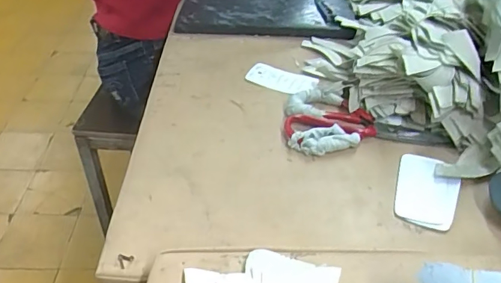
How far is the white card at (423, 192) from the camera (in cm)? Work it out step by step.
Edge pixels: (433, 158), (419, 225)
Physical span: about 7.8 cm
Apparent span = sqrt((433 - 419)^2 + (225 - 158)^2) = 68 px
Focal length: about 470 px
Depth = focal length * physical span / apparent span = 470 * 7.8 / 68 = 53.9 cm
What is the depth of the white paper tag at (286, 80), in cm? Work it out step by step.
Edge pixels: (249, 70), (312, 88)
Physical span: about 9.8 cm
Apparent span = sqrt((312 - 249)^2 + (88 - 70)^2) = 66 px
Depth = focal length * physical span / apparent span = 470 * 9.8 / 66 = 69.8 cm
